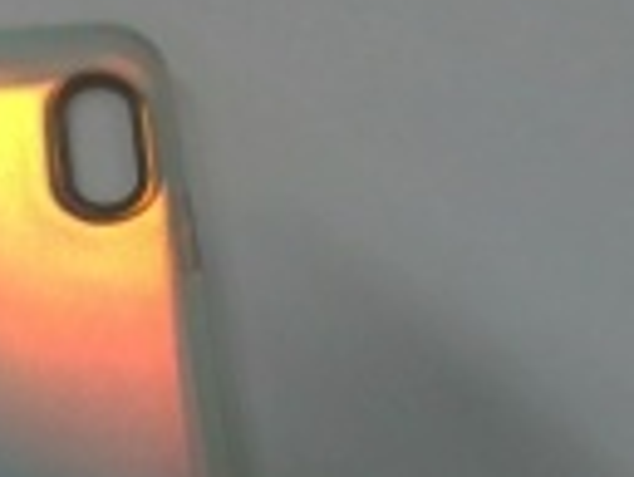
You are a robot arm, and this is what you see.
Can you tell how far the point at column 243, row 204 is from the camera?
Approximately 0.20 meters
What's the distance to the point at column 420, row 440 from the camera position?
Approximately 0.19 meters
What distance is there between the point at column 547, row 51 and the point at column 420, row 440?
Approximately 0.09 meters
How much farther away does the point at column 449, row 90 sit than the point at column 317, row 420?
Approximately 0.04 meters
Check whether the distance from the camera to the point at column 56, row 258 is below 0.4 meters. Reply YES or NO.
YES
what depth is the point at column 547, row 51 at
Approximately 0.23 meters
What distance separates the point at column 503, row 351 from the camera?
Approximately 0.20 meters
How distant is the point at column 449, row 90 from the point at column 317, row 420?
Approximately 0.08 meters
